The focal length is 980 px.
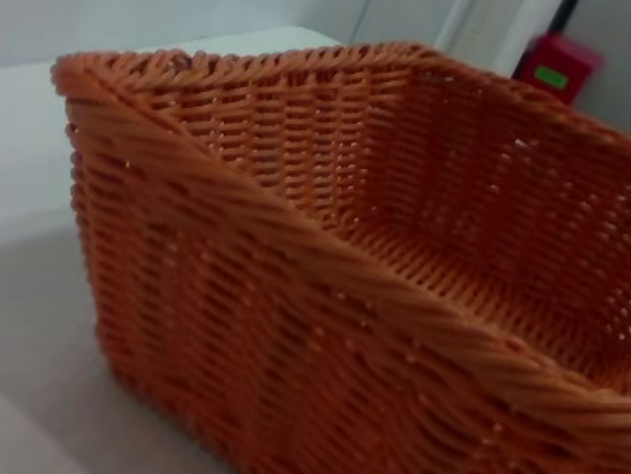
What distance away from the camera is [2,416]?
326 millimetres

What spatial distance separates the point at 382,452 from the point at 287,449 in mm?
41

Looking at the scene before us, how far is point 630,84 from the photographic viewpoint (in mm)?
3341

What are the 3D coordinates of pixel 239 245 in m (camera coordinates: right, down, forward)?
(-0.022, 0.003, 0.280)

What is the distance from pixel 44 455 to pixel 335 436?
0.097 metres

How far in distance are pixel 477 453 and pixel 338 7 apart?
2.575ft

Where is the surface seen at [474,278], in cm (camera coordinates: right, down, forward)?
(8.6, 2.2, 54.0)

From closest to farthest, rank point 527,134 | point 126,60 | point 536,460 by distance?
point 536,460 → point 126,60 → point 527,134

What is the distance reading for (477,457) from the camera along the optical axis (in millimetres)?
261

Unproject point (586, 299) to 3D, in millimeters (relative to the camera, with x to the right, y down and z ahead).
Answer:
(141, 32, 523)

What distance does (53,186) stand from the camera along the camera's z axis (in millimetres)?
478

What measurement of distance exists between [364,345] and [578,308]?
286mm

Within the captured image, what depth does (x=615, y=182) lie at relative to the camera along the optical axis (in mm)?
505

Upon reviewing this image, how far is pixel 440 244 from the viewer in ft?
1.804

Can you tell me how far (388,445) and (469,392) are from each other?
4.0 centimetres

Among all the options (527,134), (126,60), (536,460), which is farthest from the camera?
(527,134)

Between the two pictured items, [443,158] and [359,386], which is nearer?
[359,386]

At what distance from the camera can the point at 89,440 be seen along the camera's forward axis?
0.332 m

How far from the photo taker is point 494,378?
0.800 ft

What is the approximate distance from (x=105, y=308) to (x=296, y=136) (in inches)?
6.32

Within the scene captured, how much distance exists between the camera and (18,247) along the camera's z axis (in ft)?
1.373

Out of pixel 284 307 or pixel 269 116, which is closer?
pixel 284 307

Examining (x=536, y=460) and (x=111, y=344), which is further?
(x=111, y=344)
